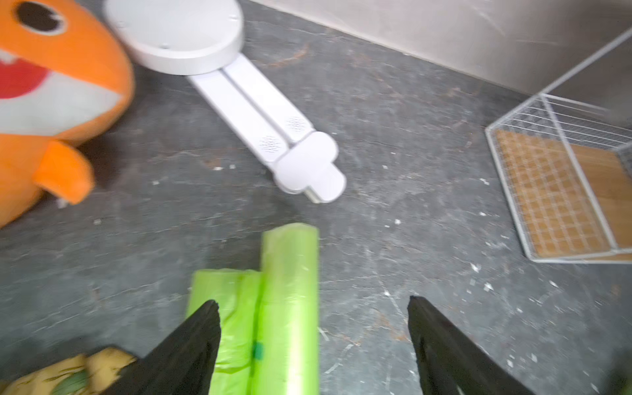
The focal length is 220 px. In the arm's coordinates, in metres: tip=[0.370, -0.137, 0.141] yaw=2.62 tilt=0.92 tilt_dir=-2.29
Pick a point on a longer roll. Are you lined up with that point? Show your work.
Longer roll: at (291, 291)
Where the gripper would land, going straight down: (287, 306)
Error right in the image ~ 0.003 m
Error up in the image ~ 0.010 m
Image right, in the arm's axes = (cos(yaw), sin(yaw)) = (cos(2.62), sin(2.62)) = (-0.867, 0.498)
Image up, in the arm's axes = (-sin(yaw), cos(yaw)) = (-0.498, -0.867)
Move = error right * image right + error up * image up = 0.003 * (-0.867, 0.498) + 0.010 * (-0.498, -0.867) = (-0.008, -0.007) m
Goal = tip + move = (0.370, -0.137) + (-0.008, -0.007) = (0.362, -0.144) m
Length of the move = sqrt((-0.008)**2 + (-0.007)**2) = 0.011 m
Lined up (within 0.02 m)? 0.011 < 0.02, so yes
